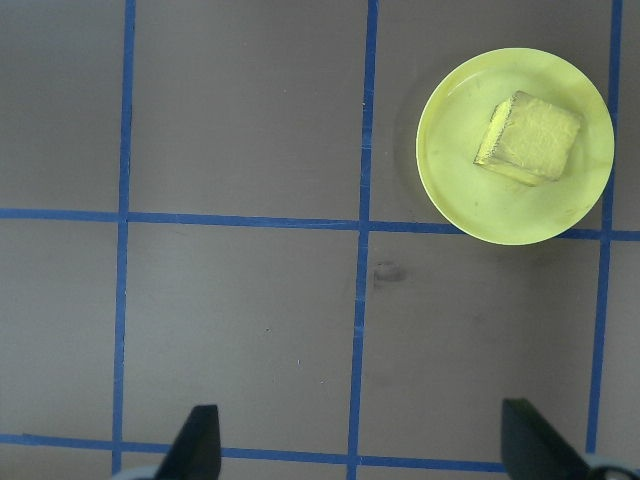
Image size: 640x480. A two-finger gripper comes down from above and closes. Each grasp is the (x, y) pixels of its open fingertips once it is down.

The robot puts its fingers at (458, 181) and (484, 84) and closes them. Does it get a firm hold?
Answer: No

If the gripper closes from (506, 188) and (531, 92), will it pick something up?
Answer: Yes

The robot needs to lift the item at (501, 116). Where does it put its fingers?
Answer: [[513, 190], [530, 92]]

